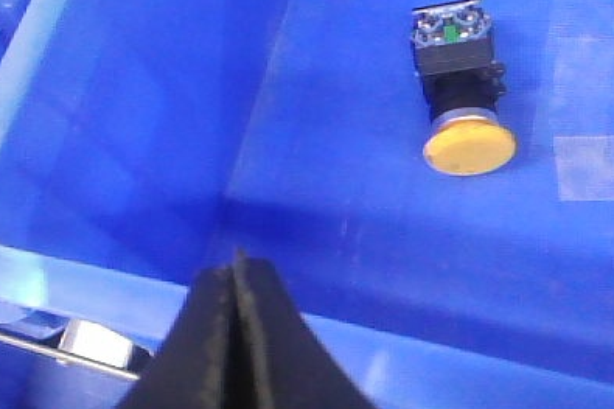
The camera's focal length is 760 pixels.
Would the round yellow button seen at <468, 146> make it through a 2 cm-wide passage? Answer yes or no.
No.
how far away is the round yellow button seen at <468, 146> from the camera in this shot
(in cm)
Depth: 30.7 cm.
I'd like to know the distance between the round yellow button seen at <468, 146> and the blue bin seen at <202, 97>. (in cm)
About 11.5 cm apart.
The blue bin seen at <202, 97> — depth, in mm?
Estimated at 339 mm.
